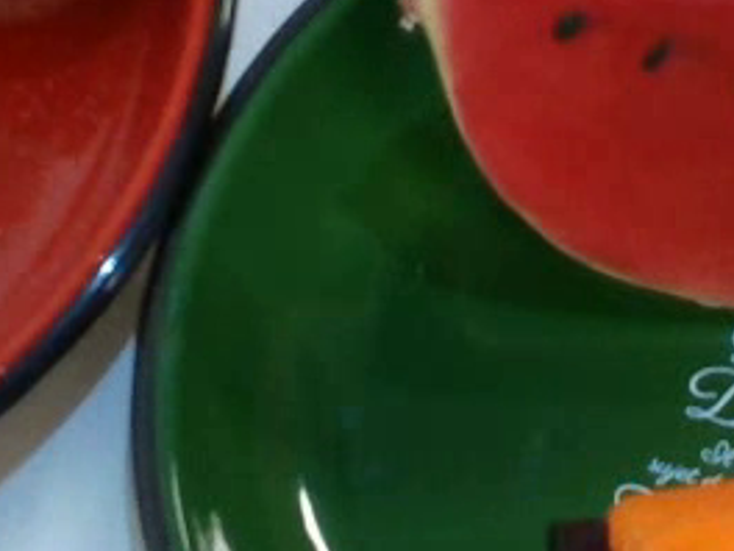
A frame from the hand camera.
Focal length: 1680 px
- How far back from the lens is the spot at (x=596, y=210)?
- around 28.7cm
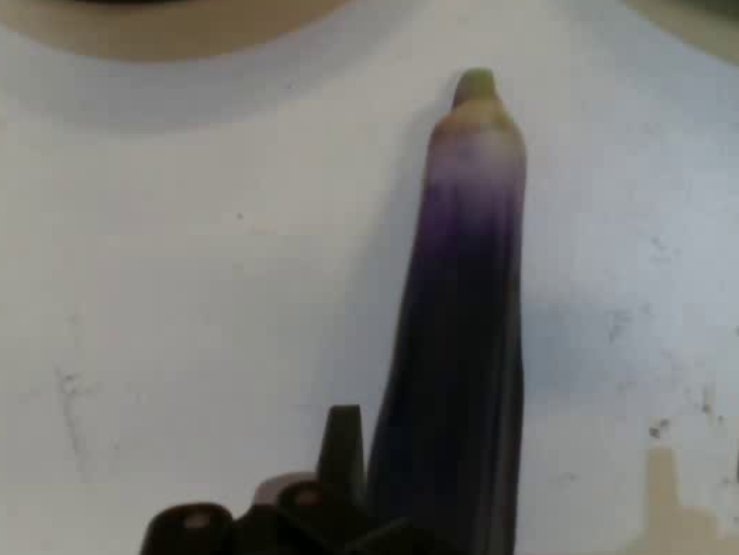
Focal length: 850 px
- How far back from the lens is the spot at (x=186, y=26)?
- around 30.3cm
